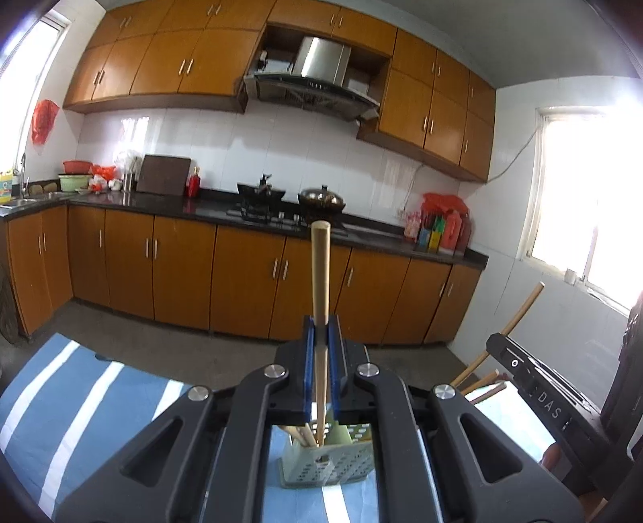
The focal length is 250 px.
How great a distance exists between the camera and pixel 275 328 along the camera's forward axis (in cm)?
149.2

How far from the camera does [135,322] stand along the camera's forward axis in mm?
1260

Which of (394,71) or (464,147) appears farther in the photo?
(464,147)

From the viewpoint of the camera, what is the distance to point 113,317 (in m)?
1.196

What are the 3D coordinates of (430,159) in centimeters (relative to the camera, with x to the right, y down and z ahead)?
(87.0, -82.4, 170.8)

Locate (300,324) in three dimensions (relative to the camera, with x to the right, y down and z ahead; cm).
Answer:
(-12.6, 38.6, 151.5)

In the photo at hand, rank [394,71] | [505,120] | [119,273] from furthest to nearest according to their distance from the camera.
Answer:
[505,120] → [394,71] → [119,273]

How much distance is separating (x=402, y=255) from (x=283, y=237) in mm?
745

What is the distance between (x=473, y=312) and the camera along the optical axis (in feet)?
5.695

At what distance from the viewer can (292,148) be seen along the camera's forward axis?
5.587ft

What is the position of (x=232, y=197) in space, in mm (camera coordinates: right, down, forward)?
(-655, -479, 1698)

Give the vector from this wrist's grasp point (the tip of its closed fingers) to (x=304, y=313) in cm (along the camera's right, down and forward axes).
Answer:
(-10.1, 27.6, 136.3)

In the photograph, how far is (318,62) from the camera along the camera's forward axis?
1240 mm

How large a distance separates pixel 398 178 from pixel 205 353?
6.389 feet

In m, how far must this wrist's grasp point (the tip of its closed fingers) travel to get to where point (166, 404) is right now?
0.368

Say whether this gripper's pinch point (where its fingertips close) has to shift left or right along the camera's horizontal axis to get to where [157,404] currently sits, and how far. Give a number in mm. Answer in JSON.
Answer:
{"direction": "left", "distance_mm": 272}

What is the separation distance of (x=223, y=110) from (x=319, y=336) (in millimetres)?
1952

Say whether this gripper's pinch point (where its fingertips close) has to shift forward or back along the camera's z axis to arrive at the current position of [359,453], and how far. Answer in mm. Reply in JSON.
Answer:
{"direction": "forward", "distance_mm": 83}

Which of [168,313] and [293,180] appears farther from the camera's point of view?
[293,180]

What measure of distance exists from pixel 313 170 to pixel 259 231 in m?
0.785

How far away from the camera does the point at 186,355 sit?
3.934 ft

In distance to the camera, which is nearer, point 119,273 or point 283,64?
point 119,273

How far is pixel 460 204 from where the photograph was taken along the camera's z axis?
188.5 cm

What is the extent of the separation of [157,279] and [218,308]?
16.52 inches

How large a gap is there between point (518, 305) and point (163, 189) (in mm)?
2717

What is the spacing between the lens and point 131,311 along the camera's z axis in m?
1.241

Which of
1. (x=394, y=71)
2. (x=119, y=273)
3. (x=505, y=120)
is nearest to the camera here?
(x=119, y=273)
